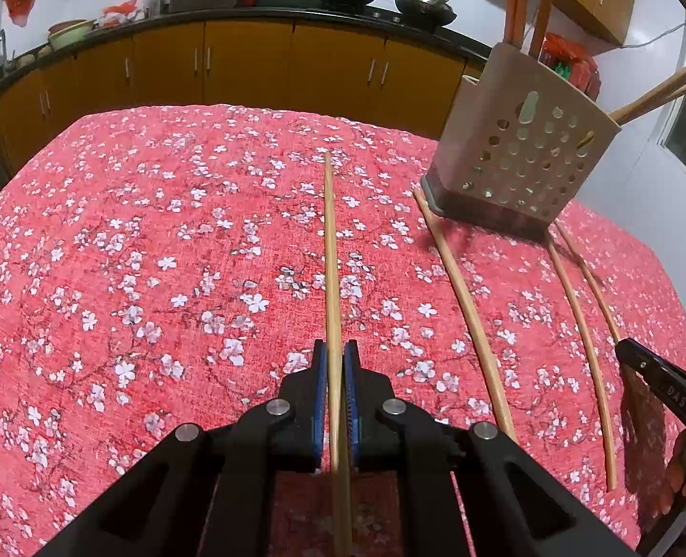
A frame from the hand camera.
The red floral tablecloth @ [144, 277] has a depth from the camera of 13 centimetres.
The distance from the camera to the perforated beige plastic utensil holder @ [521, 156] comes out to 17 centimetres.
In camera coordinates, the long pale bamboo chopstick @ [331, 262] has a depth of 16 centimetres.
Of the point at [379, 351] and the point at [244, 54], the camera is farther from the point at [244, 54].
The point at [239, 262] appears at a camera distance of 15 centimetres.
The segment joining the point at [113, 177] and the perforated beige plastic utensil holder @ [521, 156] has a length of 32 centimetres.
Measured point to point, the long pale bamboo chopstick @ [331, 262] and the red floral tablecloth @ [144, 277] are 10 centimetres apart.
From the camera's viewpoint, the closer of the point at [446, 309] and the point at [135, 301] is the point at [135, 301].
